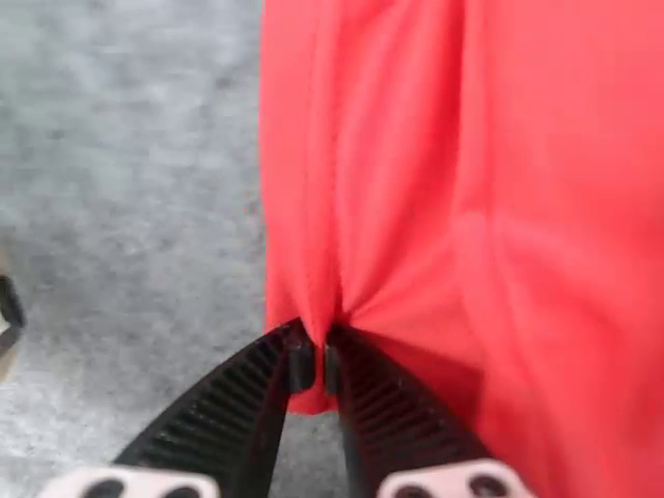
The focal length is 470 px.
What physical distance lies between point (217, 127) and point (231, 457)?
7.0 cm

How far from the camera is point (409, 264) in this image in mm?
115

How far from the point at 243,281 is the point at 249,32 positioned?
0.199ft

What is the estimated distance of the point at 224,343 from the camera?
0.14 m

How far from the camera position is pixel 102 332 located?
14.2 cm

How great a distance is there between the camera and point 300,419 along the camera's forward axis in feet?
0.47

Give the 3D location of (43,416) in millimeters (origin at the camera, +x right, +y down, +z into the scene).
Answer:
(-105, 59, 165)

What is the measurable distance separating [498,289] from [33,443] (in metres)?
0.17

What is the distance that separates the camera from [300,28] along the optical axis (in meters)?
0.10

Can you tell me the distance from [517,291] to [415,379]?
3.4 centimetres

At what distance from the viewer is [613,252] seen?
10.4 centimetres

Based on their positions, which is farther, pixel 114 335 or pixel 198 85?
pixel 114 335

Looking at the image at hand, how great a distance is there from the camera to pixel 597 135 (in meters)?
0.10

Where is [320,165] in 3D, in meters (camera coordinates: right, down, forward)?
(-0.005, -0.019, 0.106)

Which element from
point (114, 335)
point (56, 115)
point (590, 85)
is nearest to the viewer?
point (590, 85)

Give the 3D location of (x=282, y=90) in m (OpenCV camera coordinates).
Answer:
(-0.013, -0.034, 0.100)

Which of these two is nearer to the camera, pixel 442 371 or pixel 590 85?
pixel 590 85

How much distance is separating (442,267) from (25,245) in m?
0.12

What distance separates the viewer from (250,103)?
4.08 inches

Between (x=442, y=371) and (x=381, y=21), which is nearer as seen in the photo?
(x=381, y=21)

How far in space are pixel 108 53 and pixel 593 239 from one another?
116 mm

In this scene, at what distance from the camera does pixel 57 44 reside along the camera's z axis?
0.350 feet

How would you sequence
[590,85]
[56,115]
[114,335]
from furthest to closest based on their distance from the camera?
[114,335] → [56,115] → [590,85]
